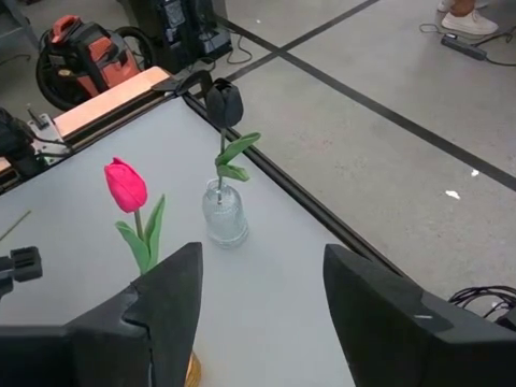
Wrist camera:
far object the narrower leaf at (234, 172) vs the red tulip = The narrower leaf
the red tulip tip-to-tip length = 1.7 in
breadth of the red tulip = 1.0 in
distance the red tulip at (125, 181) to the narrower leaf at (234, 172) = 5.8 in
